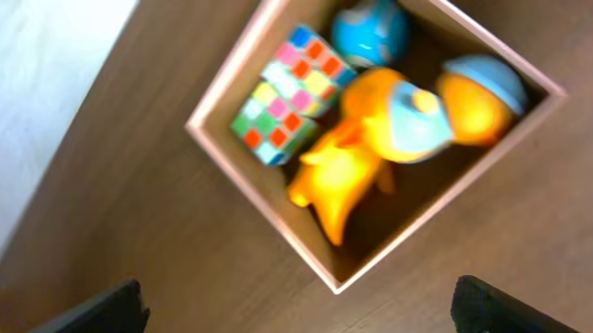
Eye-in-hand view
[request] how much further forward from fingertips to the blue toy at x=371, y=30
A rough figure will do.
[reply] 21 cm from the fingertips.
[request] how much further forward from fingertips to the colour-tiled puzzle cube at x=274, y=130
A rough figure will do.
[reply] 22 cm from the fingertips.
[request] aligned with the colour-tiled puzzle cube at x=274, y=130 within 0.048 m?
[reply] yes
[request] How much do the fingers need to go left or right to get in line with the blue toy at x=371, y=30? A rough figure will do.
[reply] Just about 5 cm right.
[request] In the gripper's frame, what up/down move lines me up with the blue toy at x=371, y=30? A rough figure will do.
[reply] It's 7 cm up in the gripper's frame.
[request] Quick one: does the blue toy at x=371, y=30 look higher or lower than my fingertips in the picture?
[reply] In the picture, the blue toy at x=371, y=30 appears higher than the fingertips.
